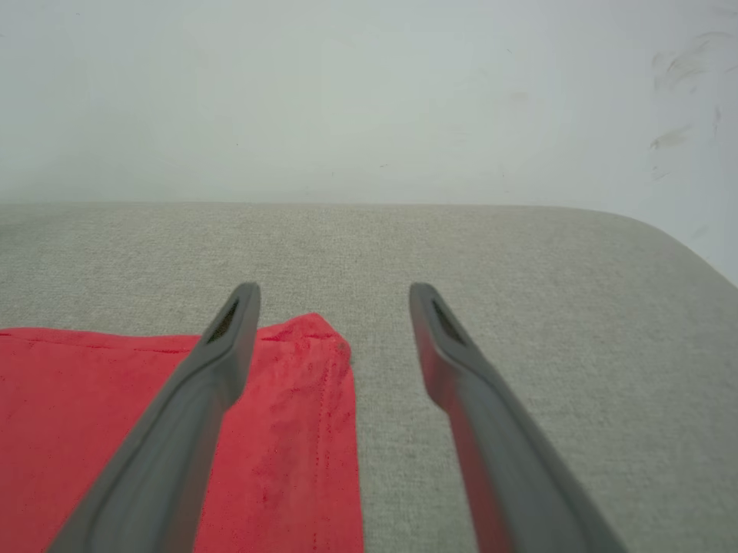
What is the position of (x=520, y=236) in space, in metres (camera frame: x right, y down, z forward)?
(0.125, -0.033, 0.329)

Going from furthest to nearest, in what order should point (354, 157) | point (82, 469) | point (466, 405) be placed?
point (354, 157) > point (82, 469) > point (466, 405)

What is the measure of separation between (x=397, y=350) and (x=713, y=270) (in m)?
0.283

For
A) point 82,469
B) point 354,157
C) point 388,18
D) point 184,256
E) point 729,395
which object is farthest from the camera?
point 354,157

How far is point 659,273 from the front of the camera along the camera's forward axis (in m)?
0.302

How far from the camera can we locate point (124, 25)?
0.403m

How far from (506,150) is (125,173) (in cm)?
52.7

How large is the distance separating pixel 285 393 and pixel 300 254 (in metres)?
0.128

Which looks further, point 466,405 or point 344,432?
point 344,432

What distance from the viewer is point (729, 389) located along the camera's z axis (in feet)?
0.708

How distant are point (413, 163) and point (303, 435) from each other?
1.374 ft

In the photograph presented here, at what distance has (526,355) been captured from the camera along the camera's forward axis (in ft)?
0.721

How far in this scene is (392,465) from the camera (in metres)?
0.165

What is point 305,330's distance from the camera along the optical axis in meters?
0.203

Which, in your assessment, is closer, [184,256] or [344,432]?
[344,432]

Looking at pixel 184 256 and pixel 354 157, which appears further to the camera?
pixel 354 157

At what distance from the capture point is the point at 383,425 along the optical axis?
17.8cm

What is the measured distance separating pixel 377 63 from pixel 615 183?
35.6cm

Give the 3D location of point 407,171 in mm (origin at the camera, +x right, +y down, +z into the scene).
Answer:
(50, -142, 518)

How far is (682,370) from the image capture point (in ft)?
0.730

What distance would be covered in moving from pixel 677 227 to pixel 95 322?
711 mm

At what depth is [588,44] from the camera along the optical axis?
438 mm

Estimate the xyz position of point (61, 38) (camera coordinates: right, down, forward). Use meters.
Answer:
(-0.372, -0.292, 0.407)
